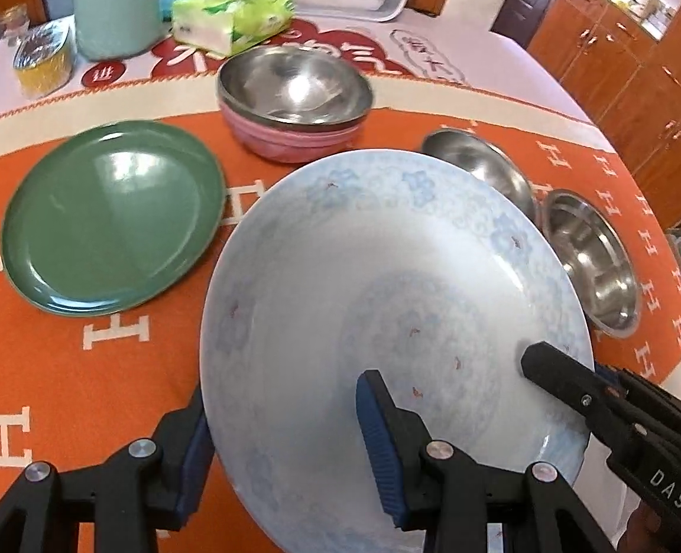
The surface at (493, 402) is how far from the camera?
15.1 centimetres
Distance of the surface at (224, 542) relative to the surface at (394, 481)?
14.8 centimetres
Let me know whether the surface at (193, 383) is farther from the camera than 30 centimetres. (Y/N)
N
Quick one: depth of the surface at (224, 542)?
15.5 centimetres
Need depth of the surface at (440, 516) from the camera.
5.8 centimetres
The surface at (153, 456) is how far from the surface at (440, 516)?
6.3 centimetres
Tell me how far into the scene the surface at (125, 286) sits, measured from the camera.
20.1 centimetres
